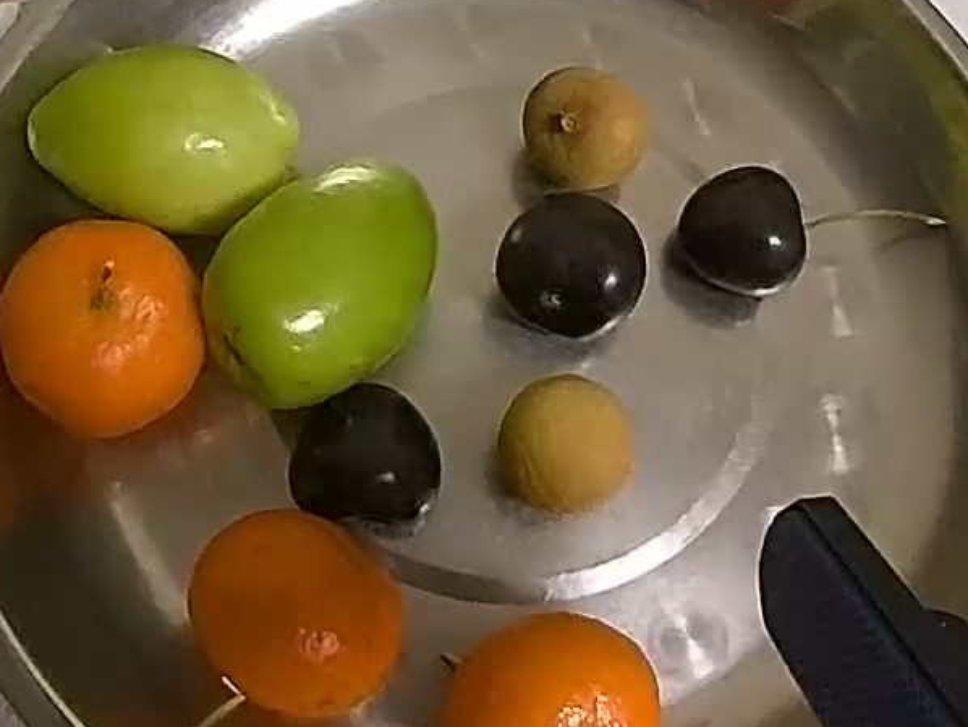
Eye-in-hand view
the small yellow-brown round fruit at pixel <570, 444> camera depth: 17.0cm
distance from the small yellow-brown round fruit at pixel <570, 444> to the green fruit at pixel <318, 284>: 5.3cm
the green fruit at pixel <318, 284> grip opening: 5.0cm
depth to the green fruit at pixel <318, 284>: 16.9cm
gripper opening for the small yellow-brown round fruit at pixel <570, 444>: 2.5cm
